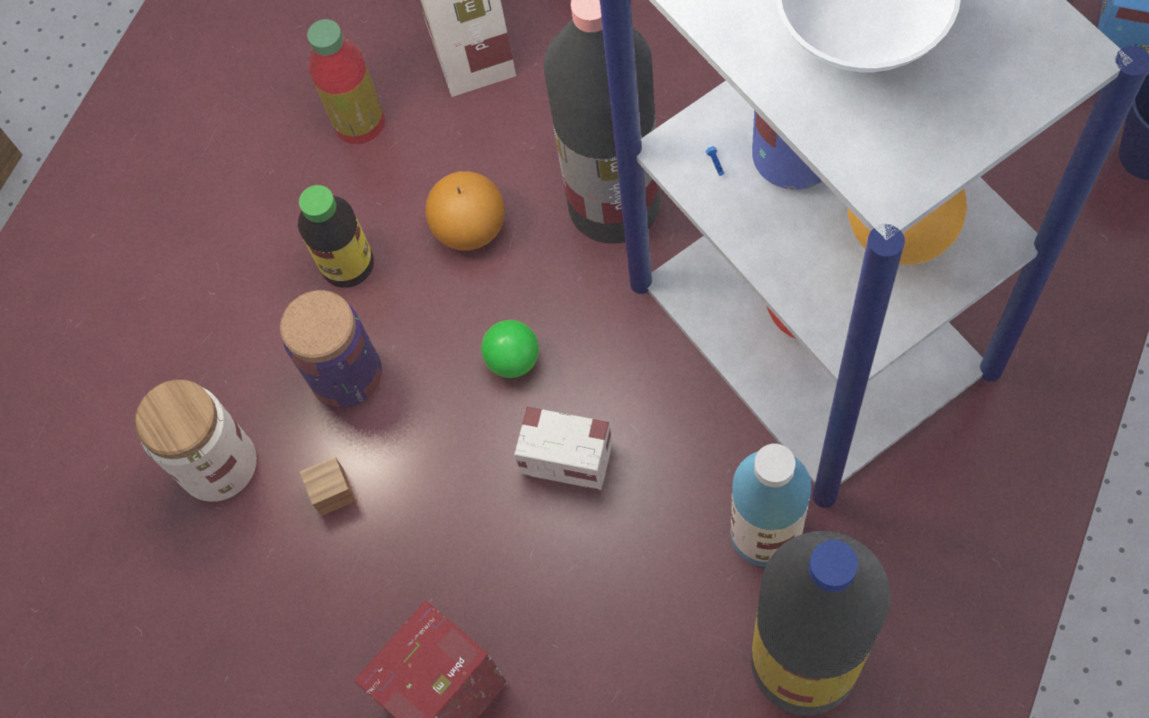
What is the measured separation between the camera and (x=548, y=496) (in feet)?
4.273

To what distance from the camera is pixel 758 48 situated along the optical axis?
0.899 metres

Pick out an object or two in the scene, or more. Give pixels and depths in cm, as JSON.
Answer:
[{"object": "jar", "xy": [195, 440], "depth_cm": 121.4}, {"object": "bottle", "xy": [344, 84], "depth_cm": 136.7}]

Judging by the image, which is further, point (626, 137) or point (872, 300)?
point (626, 137)

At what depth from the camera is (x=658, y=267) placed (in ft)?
4.501

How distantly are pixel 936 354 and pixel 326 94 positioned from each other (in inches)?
23.92

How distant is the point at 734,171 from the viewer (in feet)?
3.727

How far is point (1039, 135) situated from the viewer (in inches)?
55.20

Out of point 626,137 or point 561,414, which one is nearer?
point 626,137

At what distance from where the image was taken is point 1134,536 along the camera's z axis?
2068mm

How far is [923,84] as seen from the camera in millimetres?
880

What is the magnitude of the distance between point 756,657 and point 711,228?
0.336 meters

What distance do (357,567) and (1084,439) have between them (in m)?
0.640

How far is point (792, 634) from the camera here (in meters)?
0.996

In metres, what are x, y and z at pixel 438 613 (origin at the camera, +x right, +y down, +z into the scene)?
(-0.105, 0.197, 1.150)

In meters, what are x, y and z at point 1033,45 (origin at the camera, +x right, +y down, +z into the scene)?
(0.274, -0.187, 0.884)

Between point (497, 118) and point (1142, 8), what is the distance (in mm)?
609

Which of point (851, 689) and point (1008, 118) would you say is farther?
point (851, 689)
